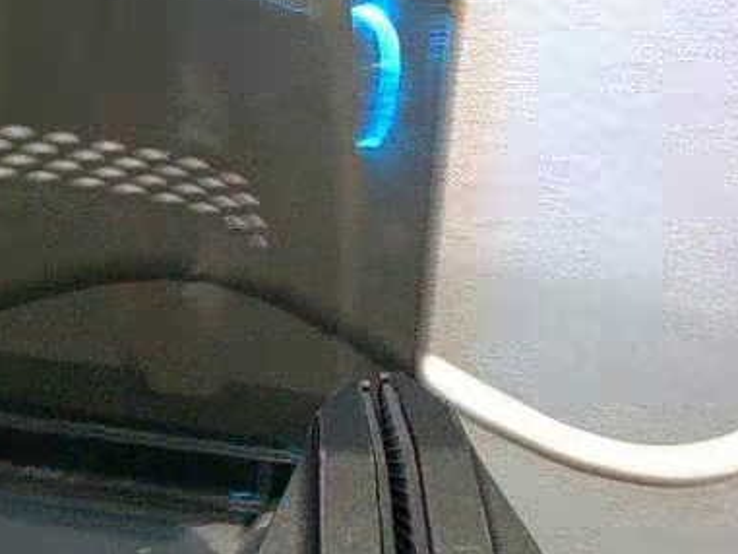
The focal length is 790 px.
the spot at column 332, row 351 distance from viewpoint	36 centimeters
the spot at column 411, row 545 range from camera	8 centimeters
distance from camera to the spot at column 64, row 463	37 centimeters
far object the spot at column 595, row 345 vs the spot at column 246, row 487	the spot at column 595, row 345
